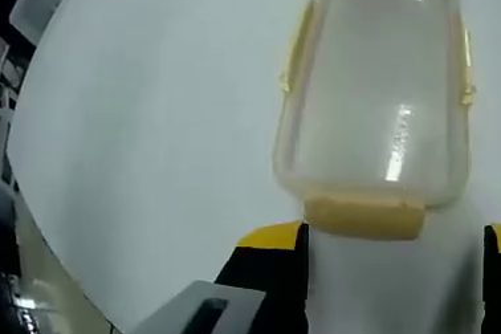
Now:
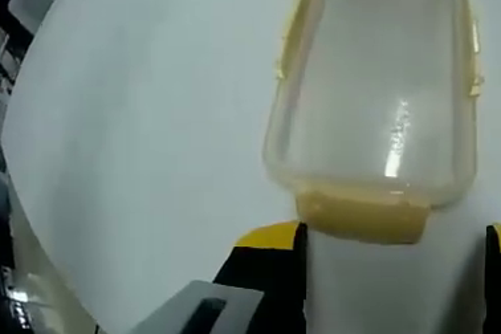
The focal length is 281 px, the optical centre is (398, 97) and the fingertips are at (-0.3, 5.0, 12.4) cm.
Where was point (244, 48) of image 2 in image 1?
[250, 61]
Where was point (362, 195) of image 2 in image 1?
[364, 199]
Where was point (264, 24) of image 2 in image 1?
[268, 38]
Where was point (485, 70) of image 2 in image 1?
[477, 80]
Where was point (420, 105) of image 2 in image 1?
[418, 112]
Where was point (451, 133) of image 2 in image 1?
[446, 139]
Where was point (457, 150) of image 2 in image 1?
[452, 155]
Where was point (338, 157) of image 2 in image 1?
[341, 163]
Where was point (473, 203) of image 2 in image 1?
[469, 201]
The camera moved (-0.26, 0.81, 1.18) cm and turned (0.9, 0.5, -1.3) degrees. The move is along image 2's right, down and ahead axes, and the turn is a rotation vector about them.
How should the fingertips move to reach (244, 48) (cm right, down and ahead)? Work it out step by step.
In image 1: (250, 61)
Lens distortion: too large to triangulate
Depth by eye ≈ 17.3 cm
Right of the camera ≈ -10.7 cm
Down from the camera ≈ -3.4 cm
Offset = (right, down, depth) - fingertips = (-10.7, -3.4, 17.3) - (-0.3, 5.0, 12.4) = (-10.4, -8.4, 4.9) cm
Is that point where the fingertips would close? no
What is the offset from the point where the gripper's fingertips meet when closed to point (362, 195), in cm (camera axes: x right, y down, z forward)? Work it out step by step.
In image 1: (364, 199)
Lens distortion: small
Corrected for the turn = (364, 199) rotated by (-0.9, -0.5, 1.3) degrees = (359, 203)
Parallax in y = 203 - 195 = 8 px, too small to triangulate
Depth by eye ≈ 12.9 cm
Right of the camera ≈ -1.7 cm
Down from the camera ≈ 4.8 cm
Offset = (right, down, depth) - fingertips = (-1.7, 4.8, 12.9) - (-0.3, 5.0, 12.4) = (-1.4, -0.2, 0.5) cm
Is that point where the fingertips would close? yes
